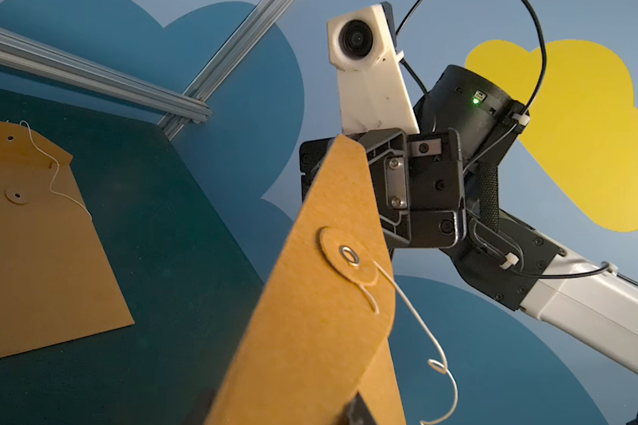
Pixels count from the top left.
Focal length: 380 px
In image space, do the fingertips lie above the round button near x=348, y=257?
No.
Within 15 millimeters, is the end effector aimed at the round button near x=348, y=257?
No.
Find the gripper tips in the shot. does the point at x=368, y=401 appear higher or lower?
Lower.
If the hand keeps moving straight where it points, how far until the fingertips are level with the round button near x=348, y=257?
About 22 millimeters.
